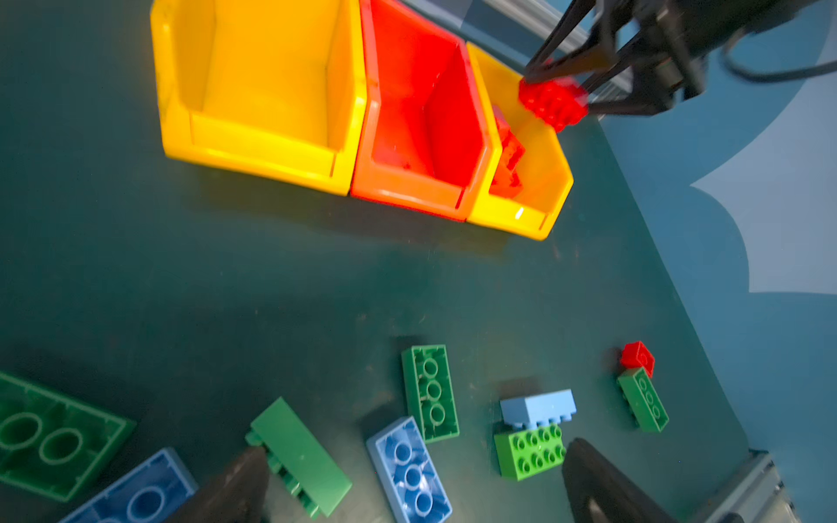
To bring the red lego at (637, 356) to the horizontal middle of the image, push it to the left.
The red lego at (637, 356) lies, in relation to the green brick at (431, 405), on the right side of it in the image.
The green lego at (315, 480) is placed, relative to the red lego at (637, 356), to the left in this shot.
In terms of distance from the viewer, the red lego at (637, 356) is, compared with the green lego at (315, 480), farther.
